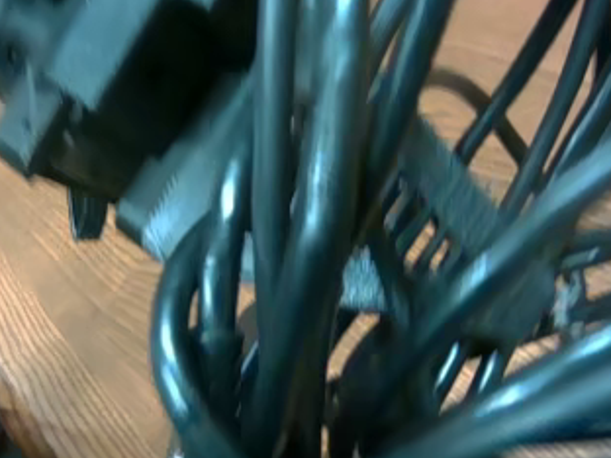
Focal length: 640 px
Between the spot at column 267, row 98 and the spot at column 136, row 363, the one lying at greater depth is the spot at column 136, row 363.
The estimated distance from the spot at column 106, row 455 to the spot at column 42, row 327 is 6.7 in.
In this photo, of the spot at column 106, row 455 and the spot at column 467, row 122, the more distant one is the spot at column 467, row 122.
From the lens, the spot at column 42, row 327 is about 23.1 in away.
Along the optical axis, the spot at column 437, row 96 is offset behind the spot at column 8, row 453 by 7.8 in.
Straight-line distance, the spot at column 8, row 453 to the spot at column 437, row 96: 20.0 in.
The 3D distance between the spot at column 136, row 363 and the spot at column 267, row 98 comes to 19.2 in.
